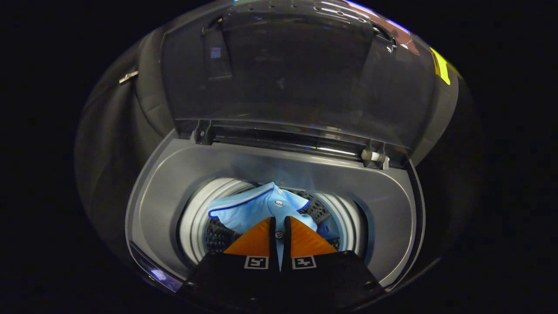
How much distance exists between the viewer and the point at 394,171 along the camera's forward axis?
5.90 inches

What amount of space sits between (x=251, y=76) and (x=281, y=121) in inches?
2.73

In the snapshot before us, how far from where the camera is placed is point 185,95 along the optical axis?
0.139 m

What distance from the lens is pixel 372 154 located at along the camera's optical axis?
0.500 ft

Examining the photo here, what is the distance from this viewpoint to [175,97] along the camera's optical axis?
0.141 metres

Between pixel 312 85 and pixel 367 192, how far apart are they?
17.5 cm

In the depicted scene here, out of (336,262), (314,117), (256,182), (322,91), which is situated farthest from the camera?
(256,182)

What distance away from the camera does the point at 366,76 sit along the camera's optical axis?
9.8cm

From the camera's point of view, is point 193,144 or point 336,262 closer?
point 336,262

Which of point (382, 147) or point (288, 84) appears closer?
point (288, 84)

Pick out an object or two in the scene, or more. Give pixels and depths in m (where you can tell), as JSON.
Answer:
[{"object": "shirt", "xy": [253, 207]}, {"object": "washing machine", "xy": [165, 183], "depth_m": 0.147}, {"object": "drum", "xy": [196, 226]}]

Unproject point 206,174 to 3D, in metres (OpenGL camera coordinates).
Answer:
(-0.116, -0.020, -0.198)

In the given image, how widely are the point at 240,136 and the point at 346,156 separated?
0.140 metres

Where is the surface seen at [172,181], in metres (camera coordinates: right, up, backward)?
(-0.156, -0.030, -0.159)

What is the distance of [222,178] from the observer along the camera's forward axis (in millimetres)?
207

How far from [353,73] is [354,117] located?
0.058 metres

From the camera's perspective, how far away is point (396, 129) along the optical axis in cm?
13.3

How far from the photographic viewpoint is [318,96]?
0.423 ft
